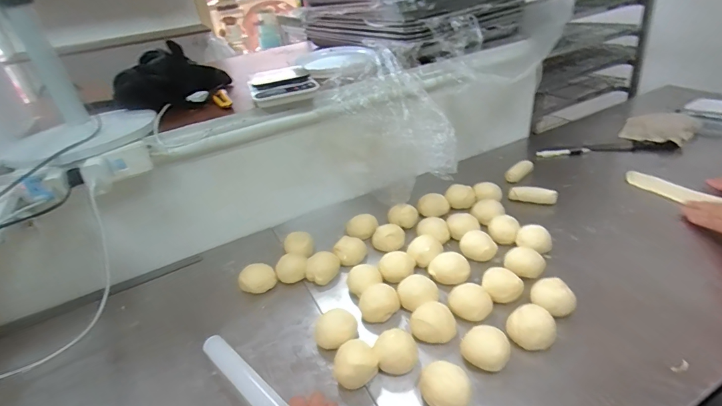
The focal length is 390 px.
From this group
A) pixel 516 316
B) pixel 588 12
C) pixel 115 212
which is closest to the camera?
pixel 516 316

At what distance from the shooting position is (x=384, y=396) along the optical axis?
1.717 ft

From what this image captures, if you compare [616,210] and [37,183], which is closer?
[37,183]

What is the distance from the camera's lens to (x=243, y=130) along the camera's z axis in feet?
2.556

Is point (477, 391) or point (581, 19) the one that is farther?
point (581, 19)

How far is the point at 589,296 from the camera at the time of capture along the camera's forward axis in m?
0.642

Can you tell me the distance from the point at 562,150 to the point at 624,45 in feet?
2.199

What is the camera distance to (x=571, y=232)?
0.786 m

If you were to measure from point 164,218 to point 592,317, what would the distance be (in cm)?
78.2

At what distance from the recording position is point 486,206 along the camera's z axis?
0.816 m

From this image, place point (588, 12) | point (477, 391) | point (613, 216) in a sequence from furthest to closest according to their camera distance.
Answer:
point (588, 12) > point (613, 216) > point (477, 391)

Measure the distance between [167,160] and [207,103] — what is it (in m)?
0.173

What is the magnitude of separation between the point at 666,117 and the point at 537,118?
1.411ft

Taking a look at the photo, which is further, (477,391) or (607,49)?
(607,49)

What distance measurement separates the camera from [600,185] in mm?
904

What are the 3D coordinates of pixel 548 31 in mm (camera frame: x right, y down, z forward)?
(461, -422, 969)

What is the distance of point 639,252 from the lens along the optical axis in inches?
28.42

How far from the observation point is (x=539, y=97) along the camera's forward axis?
4.733 ft

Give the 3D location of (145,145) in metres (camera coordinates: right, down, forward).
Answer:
(-0.379, -0.102, 0.693)

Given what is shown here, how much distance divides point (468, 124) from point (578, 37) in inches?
25.56

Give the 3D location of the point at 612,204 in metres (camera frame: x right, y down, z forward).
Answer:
(0.538, 0.002, 0.841)

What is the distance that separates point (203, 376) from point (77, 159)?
1.320ft

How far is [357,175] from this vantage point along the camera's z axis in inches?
37.04
